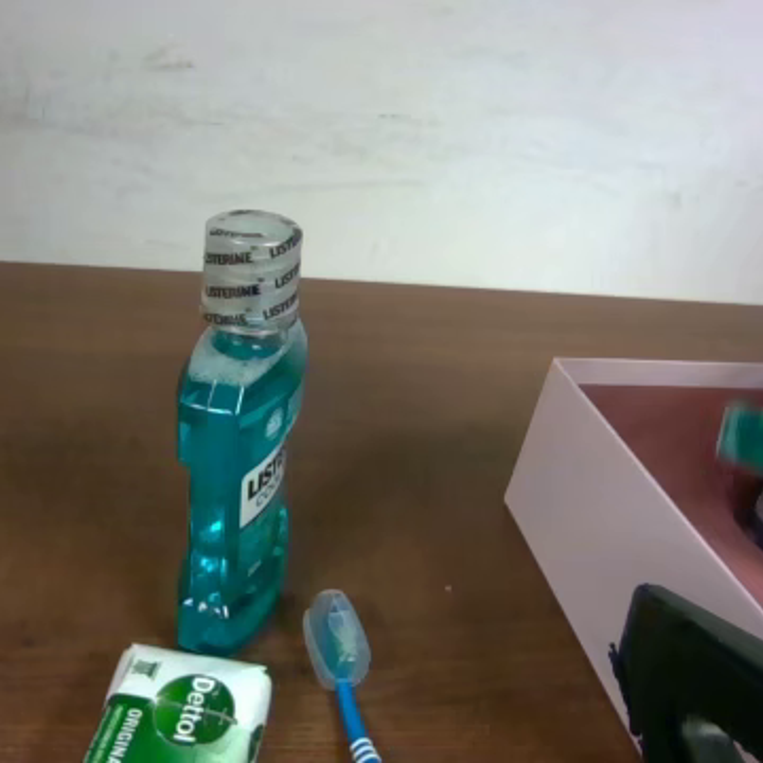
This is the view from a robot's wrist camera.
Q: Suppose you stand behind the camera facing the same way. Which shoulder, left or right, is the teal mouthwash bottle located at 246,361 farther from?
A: Right
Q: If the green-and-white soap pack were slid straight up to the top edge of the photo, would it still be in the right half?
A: No
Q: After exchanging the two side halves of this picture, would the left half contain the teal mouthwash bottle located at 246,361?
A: No
